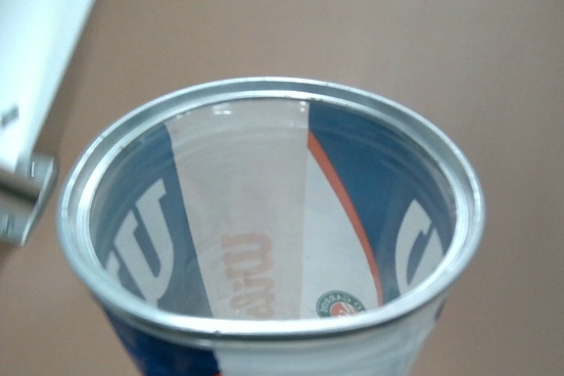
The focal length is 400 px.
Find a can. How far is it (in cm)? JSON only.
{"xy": [271, 235], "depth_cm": 15.5}
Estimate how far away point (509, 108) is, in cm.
35.9
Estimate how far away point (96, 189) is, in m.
0.10
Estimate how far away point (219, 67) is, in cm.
40.1
